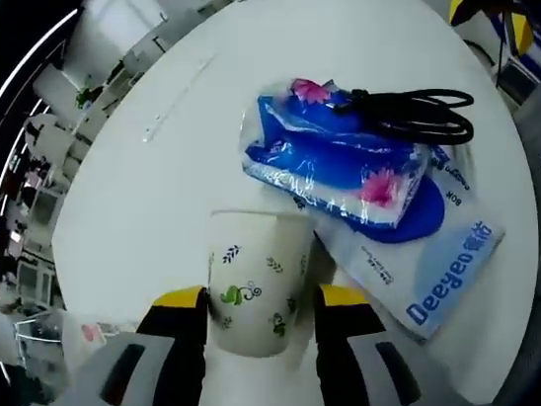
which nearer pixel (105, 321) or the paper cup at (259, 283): The paper cup at (259, 283)
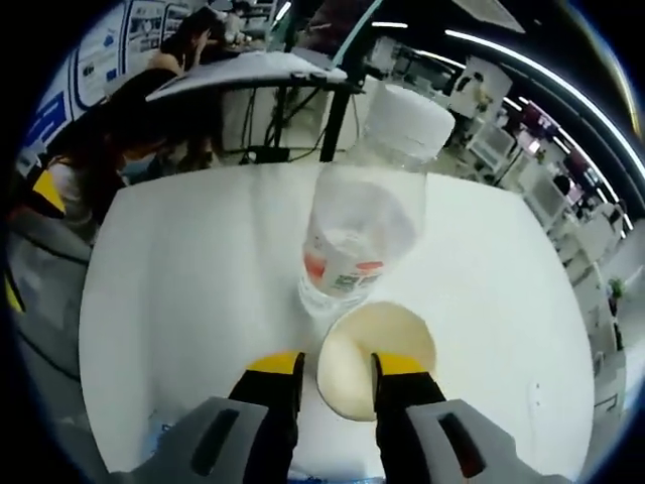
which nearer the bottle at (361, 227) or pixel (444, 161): The bottle at (361, 227)
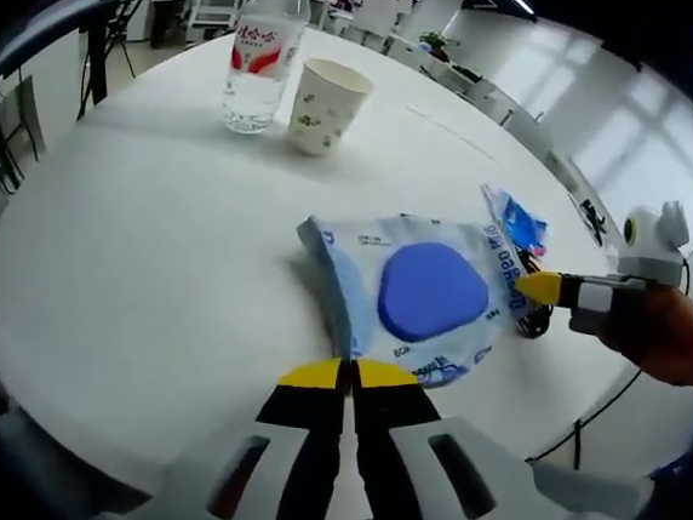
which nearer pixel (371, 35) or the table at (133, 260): The table at (133, 260)
